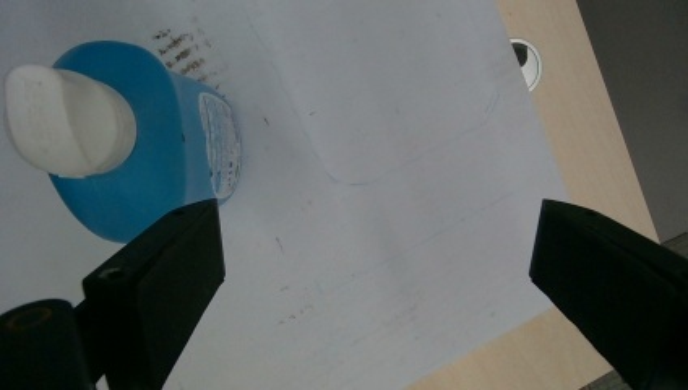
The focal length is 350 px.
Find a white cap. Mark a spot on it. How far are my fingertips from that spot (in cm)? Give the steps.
Where the fingertips would meet: at (371, 215), depth ≈ 11.2 cm
White cap: at (70, 116), depth ≈ 10.2 cm
Ahead = object depth - fingertip depth = 10.2 - 11.2 = -1.0 cm
Right of the fingertips ≈ -8.9 cm
Down from the fingertips ≈ -2.9 cm
Total distance = sqrt(ahead^2 + right^2 + down^2) = sqrt((-1.0)^2 + (-8.9)^2 + (-2.9)^2) = 9.4 cm
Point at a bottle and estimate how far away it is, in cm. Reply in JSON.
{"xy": [117, 125], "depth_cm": 11.4}
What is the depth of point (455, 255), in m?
0.332
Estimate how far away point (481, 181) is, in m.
0.328
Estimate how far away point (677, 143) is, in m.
0.365
